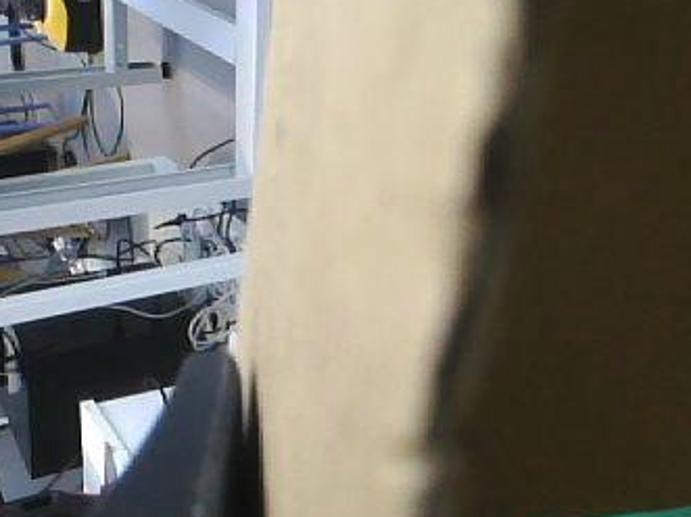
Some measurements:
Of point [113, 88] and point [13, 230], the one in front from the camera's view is point [13, 230].
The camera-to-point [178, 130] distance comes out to 3.11 m.
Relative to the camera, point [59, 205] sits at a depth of 2.00 m.
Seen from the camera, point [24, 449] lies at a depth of 2.41 m.
